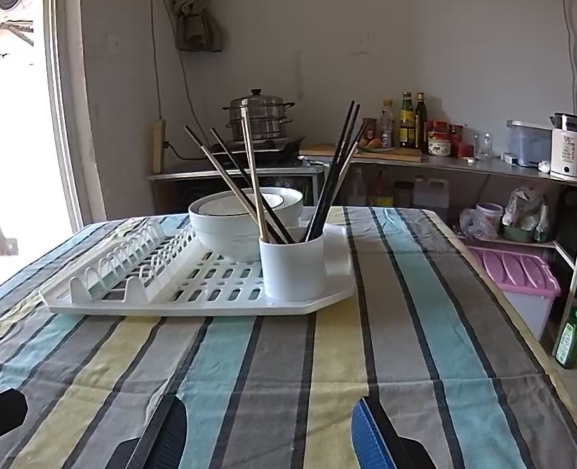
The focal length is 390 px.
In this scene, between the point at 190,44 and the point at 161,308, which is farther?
the point at 190,44

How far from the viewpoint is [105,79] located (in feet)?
4.251

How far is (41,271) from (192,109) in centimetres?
141.4

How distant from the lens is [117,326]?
375mm

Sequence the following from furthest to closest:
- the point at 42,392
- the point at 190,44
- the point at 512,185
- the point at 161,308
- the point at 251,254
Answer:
1. the point at 190,44
2. the point at 512,185
3. the point at 251,254
4. the point at 161,308
5. the point at 42,392

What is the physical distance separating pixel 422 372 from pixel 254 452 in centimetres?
15.0

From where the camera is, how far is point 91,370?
302mm

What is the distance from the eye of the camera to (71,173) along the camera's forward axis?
1.291 m

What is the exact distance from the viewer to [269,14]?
169.6 centimetres

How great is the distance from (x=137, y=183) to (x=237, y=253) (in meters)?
1.184

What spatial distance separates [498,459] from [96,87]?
60.21 inches

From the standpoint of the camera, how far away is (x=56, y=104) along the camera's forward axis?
121.4cm

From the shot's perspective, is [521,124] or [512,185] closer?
[521,124]

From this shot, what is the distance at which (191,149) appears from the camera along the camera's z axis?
1855 millimetres

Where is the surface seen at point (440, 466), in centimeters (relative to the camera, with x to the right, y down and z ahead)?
(9.7, 13.7, 19.5)

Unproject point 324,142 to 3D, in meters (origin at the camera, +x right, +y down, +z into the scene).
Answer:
(0.169, -0.434, 1.804)

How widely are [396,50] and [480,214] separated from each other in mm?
807

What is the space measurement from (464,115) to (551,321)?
3.108 ft

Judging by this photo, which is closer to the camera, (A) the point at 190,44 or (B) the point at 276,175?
(B) the point at 276,175

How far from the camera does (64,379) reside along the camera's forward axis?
0.948 feet

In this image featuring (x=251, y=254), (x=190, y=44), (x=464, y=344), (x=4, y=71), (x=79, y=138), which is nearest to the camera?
(x=464, y=344)

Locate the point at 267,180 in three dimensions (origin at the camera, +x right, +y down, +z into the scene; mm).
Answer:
(-80, -215, 1555)

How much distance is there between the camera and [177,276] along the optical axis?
0.483 meters
